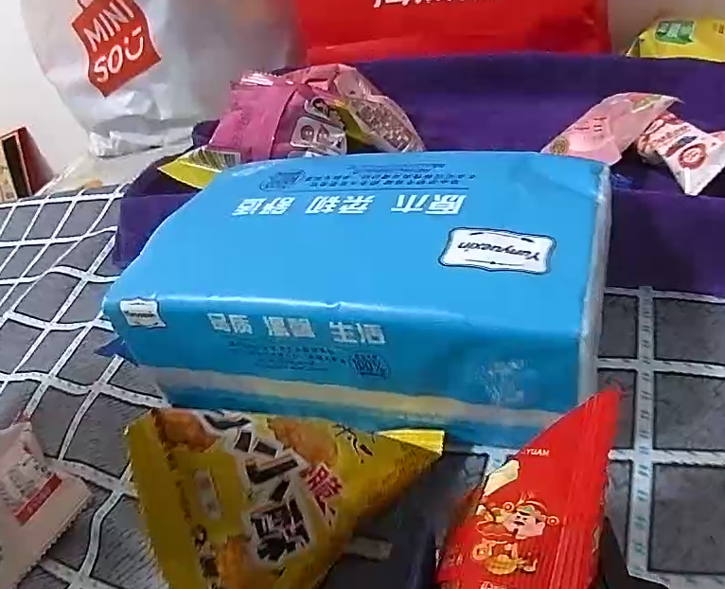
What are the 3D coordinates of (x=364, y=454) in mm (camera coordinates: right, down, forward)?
(0, 40, 146)

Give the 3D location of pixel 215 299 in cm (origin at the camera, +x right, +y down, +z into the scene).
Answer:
(-4.2, 0.1, 16.5)

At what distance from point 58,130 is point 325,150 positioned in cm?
67.2

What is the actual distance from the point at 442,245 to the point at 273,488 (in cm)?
7.3

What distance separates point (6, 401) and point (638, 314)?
288 mm

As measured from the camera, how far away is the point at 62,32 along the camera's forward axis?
45.5cm

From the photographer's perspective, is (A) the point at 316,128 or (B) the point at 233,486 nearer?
(B) the point at 233,486

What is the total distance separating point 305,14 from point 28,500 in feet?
1.256

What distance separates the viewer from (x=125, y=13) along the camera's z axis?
16.45 inches

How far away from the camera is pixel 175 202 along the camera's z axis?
27.8 cm

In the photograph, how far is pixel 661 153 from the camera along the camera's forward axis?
0.236 m

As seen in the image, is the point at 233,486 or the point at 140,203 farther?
the point at 140,203

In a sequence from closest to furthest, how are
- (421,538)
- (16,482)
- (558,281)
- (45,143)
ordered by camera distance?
1. (421,538)
2. (558,281)
3. (16,482)
4. (45,143)

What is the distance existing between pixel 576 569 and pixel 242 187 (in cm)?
17.0

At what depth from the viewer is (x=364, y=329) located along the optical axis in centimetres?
14.6

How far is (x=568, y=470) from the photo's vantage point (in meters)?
0.090

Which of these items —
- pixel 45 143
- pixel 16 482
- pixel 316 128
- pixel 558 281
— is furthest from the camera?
pixel 45 143

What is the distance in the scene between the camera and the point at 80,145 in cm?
75.4

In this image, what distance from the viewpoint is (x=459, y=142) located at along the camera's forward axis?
1.095 ft

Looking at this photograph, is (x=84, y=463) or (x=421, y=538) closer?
(x=421, y=538)

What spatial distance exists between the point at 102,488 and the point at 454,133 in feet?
0.893

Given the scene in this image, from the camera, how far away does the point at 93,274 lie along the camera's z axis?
0.325 metres

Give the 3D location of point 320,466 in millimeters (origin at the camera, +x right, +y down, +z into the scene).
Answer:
(-11, 40, 136)
